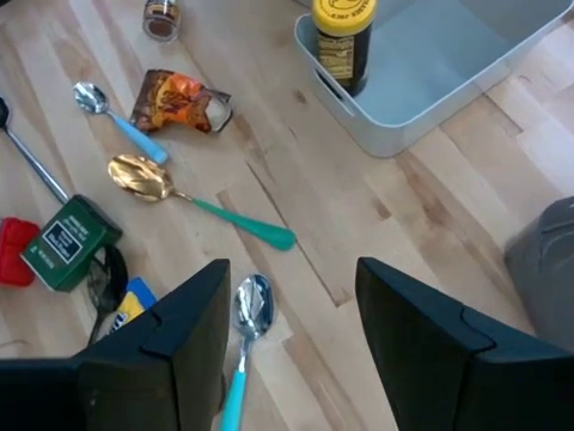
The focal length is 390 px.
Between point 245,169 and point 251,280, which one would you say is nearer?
point 251,280

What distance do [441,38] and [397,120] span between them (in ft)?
0.334

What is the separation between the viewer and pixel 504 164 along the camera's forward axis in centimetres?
36.5

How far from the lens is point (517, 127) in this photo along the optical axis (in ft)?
1.222

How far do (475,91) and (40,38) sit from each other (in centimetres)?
51.7

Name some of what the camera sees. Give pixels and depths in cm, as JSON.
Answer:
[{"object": "spoon", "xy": [248, 314], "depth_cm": 34.7}]

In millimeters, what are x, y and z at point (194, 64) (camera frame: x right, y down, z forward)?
(-106, -173, 438)

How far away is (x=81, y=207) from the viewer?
373 mm

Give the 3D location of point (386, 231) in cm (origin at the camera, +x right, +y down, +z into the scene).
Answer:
(9.0, 1.5, 36.1)

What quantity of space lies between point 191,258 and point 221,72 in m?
0.209

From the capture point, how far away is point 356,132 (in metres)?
0.358

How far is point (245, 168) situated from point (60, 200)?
0.682ft

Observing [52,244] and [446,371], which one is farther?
[52,244]

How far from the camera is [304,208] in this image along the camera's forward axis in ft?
1.236

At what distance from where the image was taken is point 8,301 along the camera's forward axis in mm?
388

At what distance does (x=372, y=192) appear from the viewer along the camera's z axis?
1.224 feet

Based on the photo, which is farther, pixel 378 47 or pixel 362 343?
pixel 378 47

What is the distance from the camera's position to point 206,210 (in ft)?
1.275
